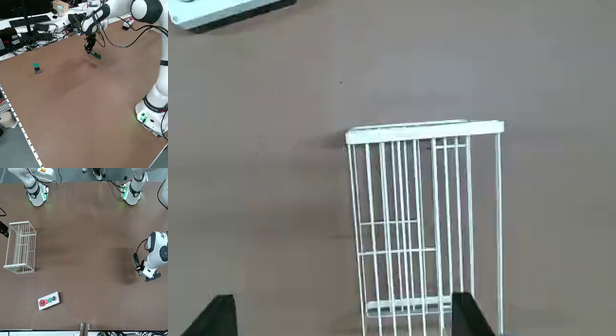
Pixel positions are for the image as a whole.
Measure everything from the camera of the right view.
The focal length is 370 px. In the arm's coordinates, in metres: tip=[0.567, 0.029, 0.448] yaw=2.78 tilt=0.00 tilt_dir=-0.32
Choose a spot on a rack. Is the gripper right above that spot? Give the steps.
Rack: at (425, 131)
Where the gripper would land: (364, 169)
Offset right in the picture ≈ 0.073 m
Offset up in the picture ≈ 0.063 m
Picture right, in the arm's axes = (cos(yaw), sin(yaw)) = (cos(2.78), sin(2.78)) = (-0.935, 0.354)
Picture up, in the arm's axes = (-sin(yaw), cos(yaw)) = (-0.354, -0.935)
Move = offset right × picture right + offset up × picture up = 0.073 × (-0.935, 0.354) + 0.063 × (-0.354, -0.935) = (-0.091, -0.033) m
New position = tip + move = (0.567, 0.029) + (-0.091, -0.033) = (0.476, -0.004) m
Length of the move = √((-0.091)² + (-0.033)²) = 0.097 m
Lined up (within 0.02 m)? 0.097 ≥ 0.02, so no
